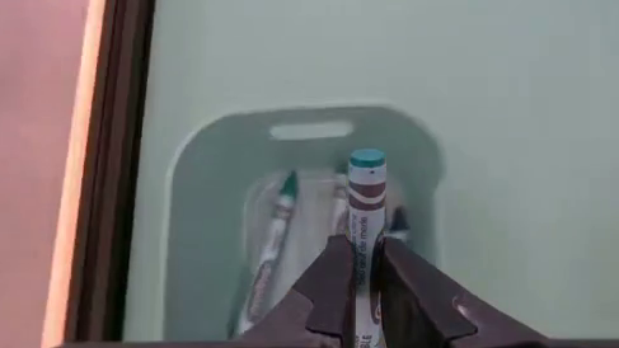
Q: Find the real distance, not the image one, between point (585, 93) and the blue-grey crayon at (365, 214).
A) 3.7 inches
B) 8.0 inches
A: B
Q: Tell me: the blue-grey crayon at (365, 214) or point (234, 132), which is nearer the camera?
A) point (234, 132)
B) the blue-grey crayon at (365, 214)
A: B
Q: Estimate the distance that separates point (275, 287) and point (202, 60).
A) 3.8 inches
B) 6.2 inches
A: B
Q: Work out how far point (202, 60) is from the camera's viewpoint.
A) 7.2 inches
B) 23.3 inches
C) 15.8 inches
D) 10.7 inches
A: D
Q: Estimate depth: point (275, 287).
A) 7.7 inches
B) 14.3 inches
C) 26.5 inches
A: A
